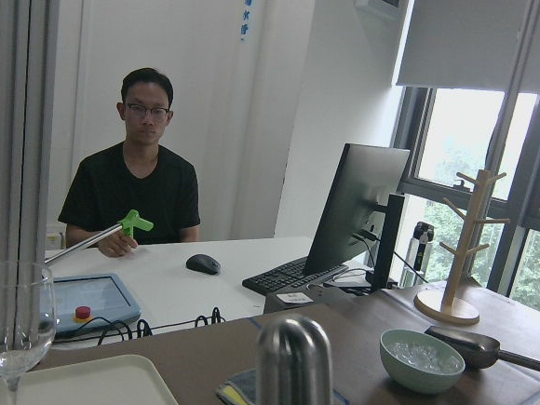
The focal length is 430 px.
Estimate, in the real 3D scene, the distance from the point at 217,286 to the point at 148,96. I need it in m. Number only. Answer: 0.8
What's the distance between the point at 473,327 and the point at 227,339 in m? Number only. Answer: 0.6
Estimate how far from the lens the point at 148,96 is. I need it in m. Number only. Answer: 1.6
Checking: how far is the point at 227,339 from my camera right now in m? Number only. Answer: 0.7
